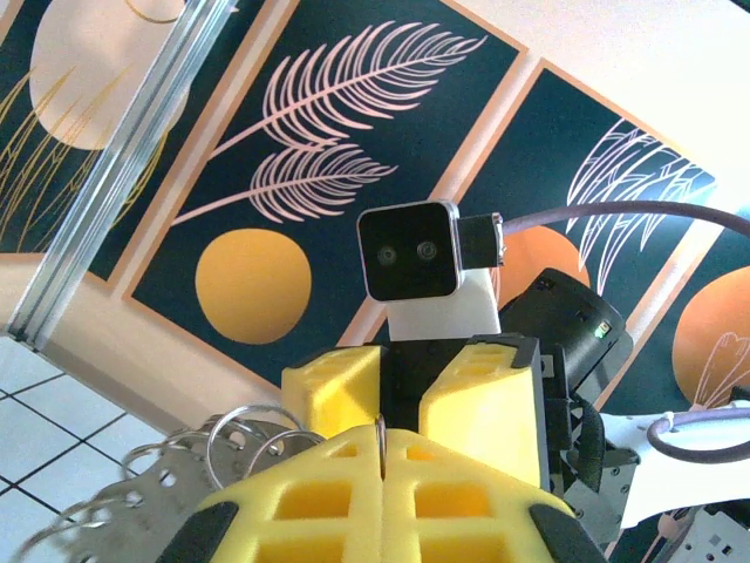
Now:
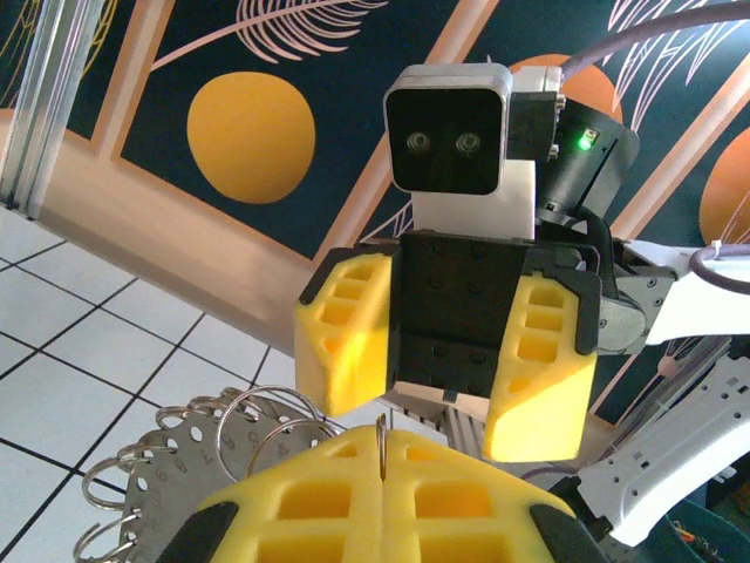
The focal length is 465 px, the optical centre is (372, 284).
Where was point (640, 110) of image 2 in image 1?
[604, 271]
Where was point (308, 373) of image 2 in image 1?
moved
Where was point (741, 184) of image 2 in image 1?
[706, 339]
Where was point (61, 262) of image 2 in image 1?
[56, 394]
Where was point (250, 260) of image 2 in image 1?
[237, 397]
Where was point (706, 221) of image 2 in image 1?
[680, 373]
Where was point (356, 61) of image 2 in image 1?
[351, 223]
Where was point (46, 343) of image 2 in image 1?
[23, 477]
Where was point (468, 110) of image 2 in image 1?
moved
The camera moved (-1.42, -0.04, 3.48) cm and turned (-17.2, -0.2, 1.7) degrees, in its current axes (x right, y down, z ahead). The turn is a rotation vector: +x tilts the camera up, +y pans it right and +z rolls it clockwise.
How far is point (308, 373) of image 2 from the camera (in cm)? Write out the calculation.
In image 1: it moved, so can't triangulate
Depth by eye: about 14.6 cm
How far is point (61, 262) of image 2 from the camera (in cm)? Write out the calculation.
In image 1: (56, 394)
Lens distortion: small
With the camera's turn undone = (56, 394) rotated by (17.2, 0.2, -1.7) degrees = (68, 261)
Shift in x = 68 - 61 = 7 px, too small to triangulate
Depth by eye: about 56.7 cm
